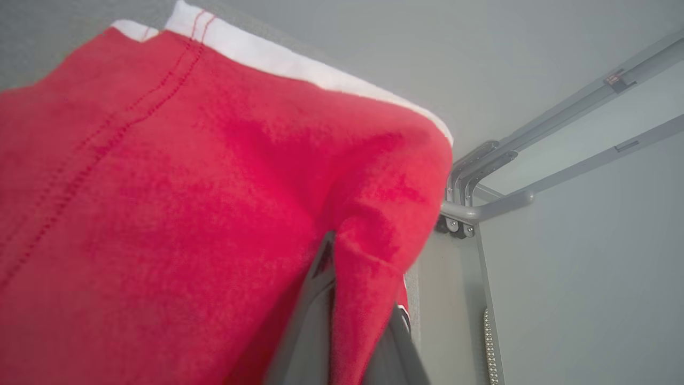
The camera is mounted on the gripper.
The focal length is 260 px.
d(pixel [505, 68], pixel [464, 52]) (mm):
90
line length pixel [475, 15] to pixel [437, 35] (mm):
64
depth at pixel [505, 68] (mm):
487
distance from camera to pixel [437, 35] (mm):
456
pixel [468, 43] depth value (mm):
459
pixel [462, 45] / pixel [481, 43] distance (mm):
31
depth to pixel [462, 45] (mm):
464
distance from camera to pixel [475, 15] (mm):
418
